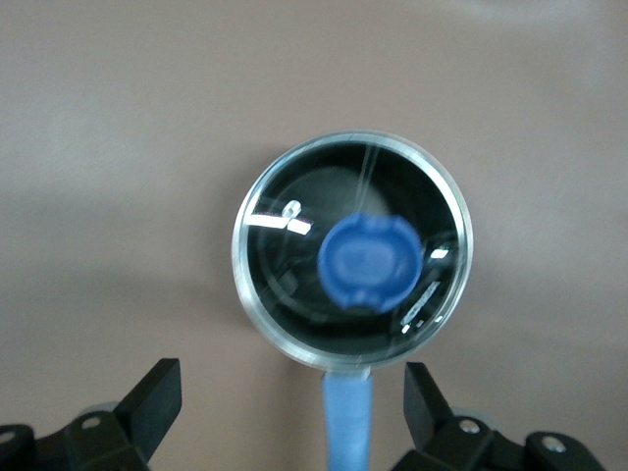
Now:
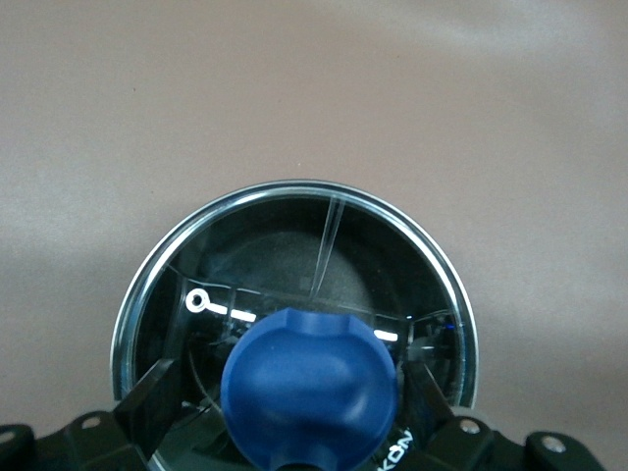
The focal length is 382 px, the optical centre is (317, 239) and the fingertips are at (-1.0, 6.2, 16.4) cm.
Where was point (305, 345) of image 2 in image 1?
[367, 237]
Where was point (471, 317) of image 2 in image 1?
[468, 234]
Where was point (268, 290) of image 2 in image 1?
[320, 212]
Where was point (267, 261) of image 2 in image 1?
[318, 190]
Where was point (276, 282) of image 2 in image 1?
[325, 206]
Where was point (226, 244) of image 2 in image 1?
[287, 178]
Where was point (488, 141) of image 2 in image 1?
[492, 99]
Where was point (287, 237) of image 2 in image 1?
[333, 172]
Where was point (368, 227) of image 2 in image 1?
[396, 164]
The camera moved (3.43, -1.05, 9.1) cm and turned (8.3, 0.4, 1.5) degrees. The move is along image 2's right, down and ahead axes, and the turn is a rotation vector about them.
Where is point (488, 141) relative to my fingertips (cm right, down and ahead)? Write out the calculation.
In image 1: (492, 99)
Lens distortion: small, but there's too little parallax to triangulate reliably
Estimated depth ≈ 29.0 cm
Right of the camera = (x - centre x) × depth / focal length = (488 - 317) × 29.0 / 382 = 13.0 cm
Down from the camera = (y - centre y) × depth / focal length = (141 - 239) × 29.0 / 382 = -7.4 cm
From the fingertips = (right, down, depth) - fingertips = (13.0, -7.4, 29.0) - (-1.0, 6.2, 16.4) = (14.0, -13.6, 12.6) cm
Would closing now pinch that exact spot? no
